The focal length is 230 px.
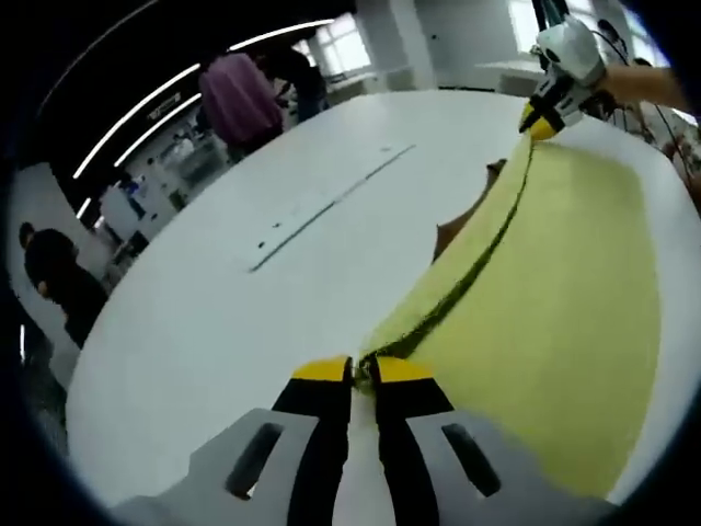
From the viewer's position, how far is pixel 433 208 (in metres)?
0.209

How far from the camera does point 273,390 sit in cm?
13.6

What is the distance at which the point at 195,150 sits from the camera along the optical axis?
142.1 centimetres

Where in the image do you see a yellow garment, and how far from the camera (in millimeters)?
[547, 285], 116 millimeters

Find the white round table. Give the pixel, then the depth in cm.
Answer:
(208,318), 20.5 cm

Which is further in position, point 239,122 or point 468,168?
point 239,122

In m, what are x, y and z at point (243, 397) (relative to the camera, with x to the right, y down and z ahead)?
(-0.088, 0.105, 0.136)

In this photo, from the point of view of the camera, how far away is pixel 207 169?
1574mm

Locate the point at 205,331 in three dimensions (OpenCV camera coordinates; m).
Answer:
(-0.160, 0.076, 0.194)

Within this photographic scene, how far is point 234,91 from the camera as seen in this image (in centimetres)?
102.9

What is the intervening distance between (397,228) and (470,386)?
5.70 inches

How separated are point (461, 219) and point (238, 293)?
0.225 metres

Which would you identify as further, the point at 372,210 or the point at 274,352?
the point at 372,210

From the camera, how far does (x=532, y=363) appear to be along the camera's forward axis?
0.301ft

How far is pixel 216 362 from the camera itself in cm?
16.4

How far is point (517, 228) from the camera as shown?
15.3cm

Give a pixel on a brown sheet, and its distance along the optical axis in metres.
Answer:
(455,232), 0.173 metres

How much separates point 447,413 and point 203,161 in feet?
7.102

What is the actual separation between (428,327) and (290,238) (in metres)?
0.180

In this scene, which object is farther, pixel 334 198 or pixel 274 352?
pixel 334 198
